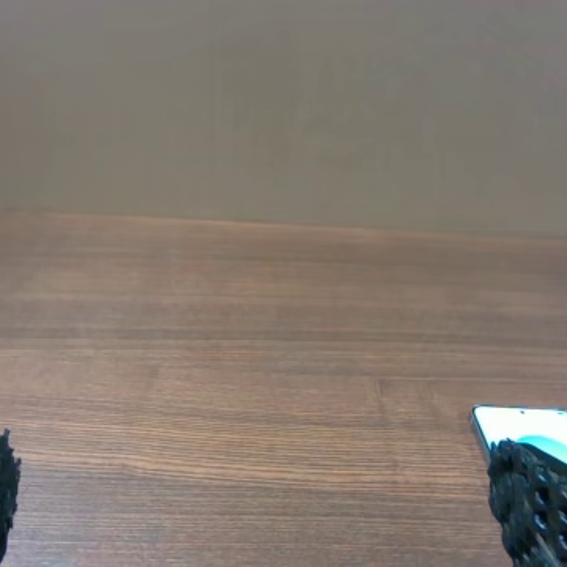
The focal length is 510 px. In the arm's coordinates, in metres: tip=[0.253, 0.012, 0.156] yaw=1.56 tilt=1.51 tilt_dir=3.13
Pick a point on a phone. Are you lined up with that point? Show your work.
Phone: at (544, 427)
Where the gripper would land if lowered vertically: below the image
Offset right in the image ≈ 0.192 m
Offset up in the image ≈ 0.181 m
Image right, in the arm's axes = (cos(yaw), sin(yaw)) = (cos(1.56), sin(1.56)) = (0.011, 1.000)
Image up, in the arm's axes = (-sin(yaw), cos(yaw)) = (-1.000, 0.011)
Move = offset right × image right + offset up × image up = 0.192 × (0.011, 1.000) + 0.181 × (-1.000, 0.011) = (-0.179, 0.194) m
Goal = tip + move = (0.253, 0.012) + (-0.179, 0.194) = (0.074, 0.206) m
Length of the move = √((-0.179)² + 0.194²) = 0.264 m
Lined up (within 0.02 m)? 0.264 ≥ 0.02, so no
